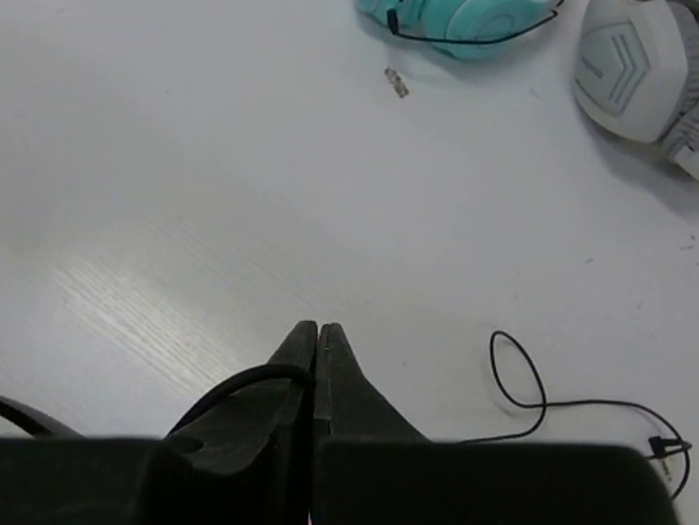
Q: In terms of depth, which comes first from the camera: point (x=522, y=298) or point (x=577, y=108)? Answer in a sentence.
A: Between point (x=522, y=298) and point (x=577, y=108), the one closer to the camera is point (x=522, y=298).
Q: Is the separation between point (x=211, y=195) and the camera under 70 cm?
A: yes
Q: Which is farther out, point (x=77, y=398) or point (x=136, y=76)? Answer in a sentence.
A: Between point (x=77, y=398) and point (x=136, y=76), the greater distance from the camera belongs to point (x=136, y=76).
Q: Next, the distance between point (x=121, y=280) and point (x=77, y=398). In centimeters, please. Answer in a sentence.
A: Measured point to point, point (x=121, y=280) and point (x=77, y=398) are 8.0 cm apart.
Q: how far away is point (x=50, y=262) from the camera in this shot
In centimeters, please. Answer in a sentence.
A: The camera is separated from point (x=50, y=262) by 39.6 cm.
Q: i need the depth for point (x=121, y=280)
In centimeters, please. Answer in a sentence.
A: The distance between the lens and point (x=121, y=280) is 39.6 cm.
